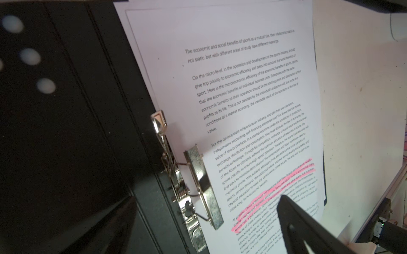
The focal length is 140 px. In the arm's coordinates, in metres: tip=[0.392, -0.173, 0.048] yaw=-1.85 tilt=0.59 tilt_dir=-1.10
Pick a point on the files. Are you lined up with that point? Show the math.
Files: at (253, 110)
Spot straight below the gripper: (187, 185)
Error right in the picture ≈ 0.078 m
Error up in the picture ≈ 0.061 m
Picture right, in the arm's axes = (cos(yaw), sin(yaw)) = (cos(-1.85), sin(-1.85)) = (-0.276, -0.961)
Picture up, in the arm's axes = (-sin(yaw), cos(yaw)) = (0.961, -0.276)
Move = error right × picture right + error up × picture up = 0.078 × (-0.276, -0.961) + 0.061 × (0.961, -0.276) = (0.037, -0.092) m
Target = tip + move = (0.392, -0.173) + (0.037, -0.092) = (0.429, -0.265) m
Distance to move = √(0.037² + (-0.092)²) = 0.099 m
Lined up (within 0.02 m)? 0.099 ≥ 0.02, so no
